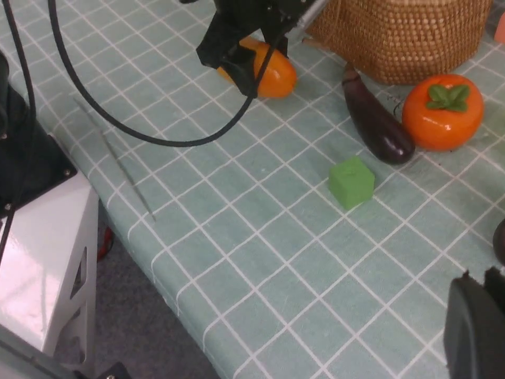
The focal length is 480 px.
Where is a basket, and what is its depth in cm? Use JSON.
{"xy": [406, 40], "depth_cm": 53.0}
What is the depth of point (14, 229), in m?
0.537
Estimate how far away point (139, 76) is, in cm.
65.0
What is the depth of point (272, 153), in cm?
55.2
